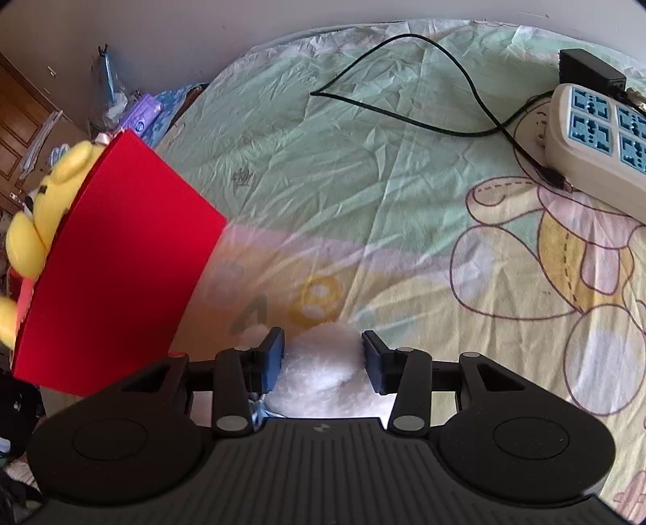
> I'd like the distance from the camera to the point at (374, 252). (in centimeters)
19.2
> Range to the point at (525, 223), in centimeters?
15.7
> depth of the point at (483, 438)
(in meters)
0.048
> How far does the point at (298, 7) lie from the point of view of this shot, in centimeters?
36.3
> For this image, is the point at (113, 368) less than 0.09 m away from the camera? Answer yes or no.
no
